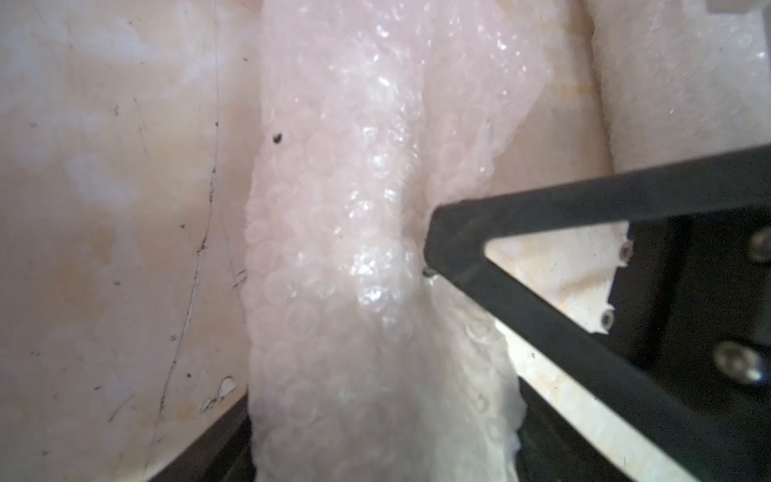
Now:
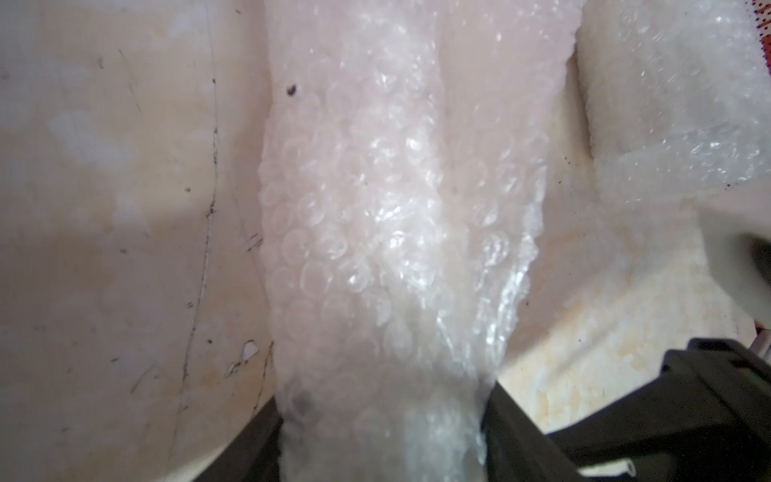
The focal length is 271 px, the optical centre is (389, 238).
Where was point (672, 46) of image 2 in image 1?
[706, 83]
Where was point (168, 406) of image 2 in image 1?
[142, 438]
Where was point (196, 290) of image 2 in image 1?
[181, 323]
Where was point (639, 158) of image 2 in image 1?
hidden
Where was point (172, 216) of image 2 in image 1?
[165, 251]
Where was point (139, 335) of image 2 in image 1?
[122, 365]
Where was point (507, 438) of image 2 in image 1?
on the gripper
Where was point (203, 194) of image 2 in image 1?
[196, 230]
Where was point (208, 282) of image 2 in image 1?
[192, 316]
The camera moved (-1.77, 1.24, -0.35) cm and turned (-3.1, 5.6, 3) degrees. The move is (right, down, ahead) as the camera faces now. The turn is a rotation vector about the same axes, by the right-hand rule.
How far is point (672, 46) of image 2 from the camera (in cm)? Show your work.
In image 1: (706, 83)
Lens distortion: small, but non-square pixels can throw off triangulation
Depth: about 17.7 cm
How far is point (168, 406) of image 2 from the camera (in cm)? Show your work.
In image 1: (142, 438)
Lens distortion: small, but non-square pixels can throw off triangulation
Depth: about 10.1 cm
